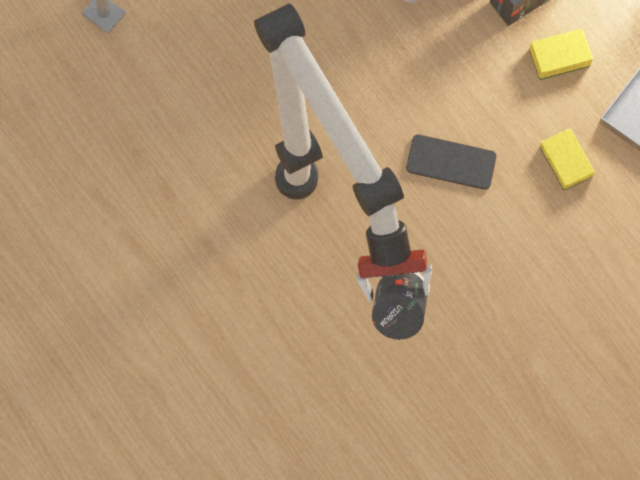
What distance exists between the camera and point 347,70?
4.650 m

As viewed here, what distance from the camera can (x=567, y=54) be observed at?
4.639 m

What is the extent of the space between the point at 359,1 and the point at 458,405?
809 millimetres

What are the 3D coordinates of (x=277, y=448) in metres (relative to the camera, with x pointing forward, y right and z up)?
(4.423, -0.076, -0.374)

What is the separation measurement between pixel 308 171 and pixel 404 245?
404mm

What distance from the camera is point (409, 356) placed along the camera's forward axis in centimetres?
448.4

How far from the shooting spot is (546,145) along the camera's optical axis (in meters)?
4.593

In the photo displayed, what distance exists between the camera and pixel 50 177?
14.973 feet

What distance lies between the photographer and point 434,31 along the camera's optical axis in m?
4.681

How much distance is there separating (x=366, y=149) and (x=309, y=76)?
156 mm

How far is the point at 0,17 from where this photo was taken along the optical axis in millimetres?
4657

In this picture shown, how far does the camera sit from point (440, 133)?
4619 millimetres

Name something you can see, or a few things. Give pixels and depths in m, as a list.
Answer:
- sponge [560, 54]: 4.638 m
- jar [399, 306]: 4.168 m

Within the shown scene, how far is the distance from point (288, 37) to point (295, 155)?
1.244 feet

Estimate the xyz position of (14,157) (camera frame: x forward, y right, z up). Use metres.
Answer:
(4.573, -0.567, 0.153)
